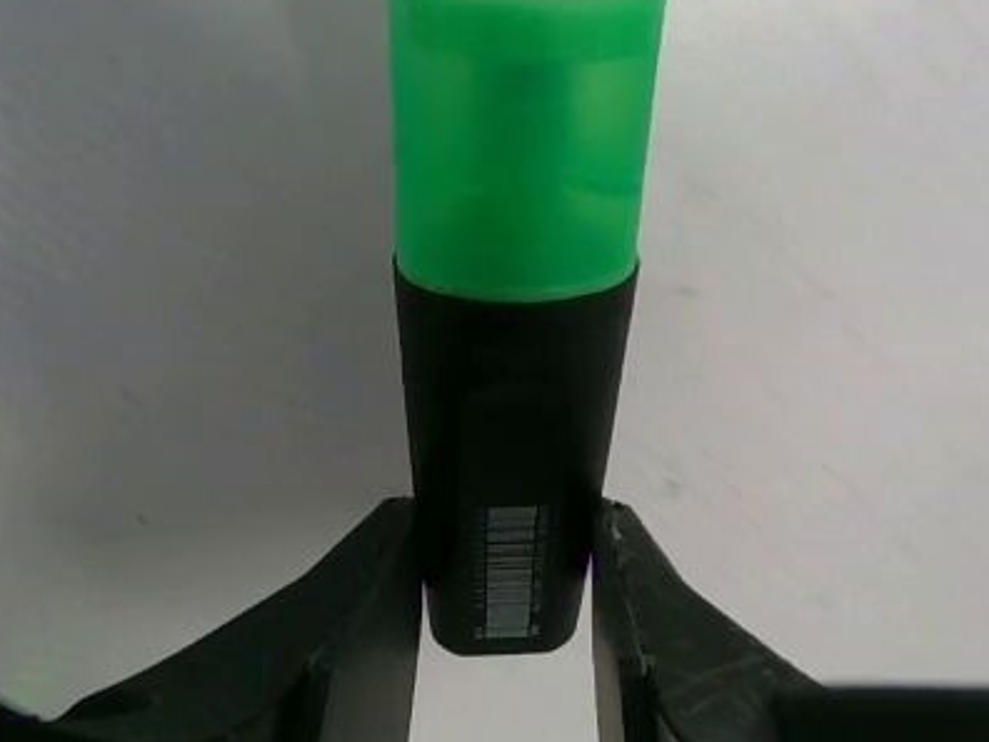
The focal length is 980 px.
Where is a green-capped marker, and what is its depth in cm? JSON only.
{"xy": [525, 43], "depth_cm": 8.9}
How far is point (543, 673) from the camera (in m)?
0.216
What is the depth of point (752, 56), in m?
0.142
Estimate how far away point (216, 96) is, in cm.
13.4
